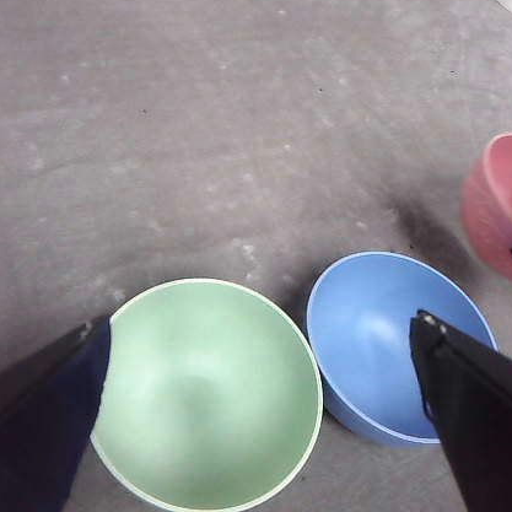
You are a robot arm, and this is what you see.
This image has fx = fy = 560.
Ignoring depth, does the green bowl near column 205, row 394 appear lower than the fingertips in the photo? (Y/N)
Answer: Y
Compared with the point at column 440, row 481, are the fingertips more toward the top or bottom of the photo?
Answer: top
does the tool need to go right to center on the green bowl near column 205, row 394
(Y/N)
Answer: N
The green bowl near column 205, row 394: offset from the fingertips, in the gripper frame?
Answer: 42 millimetres to the left; 199 millimetres down; 231 millimetres forward
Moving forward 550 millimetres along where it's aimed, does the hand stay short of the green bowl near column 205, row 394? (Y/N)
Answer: N
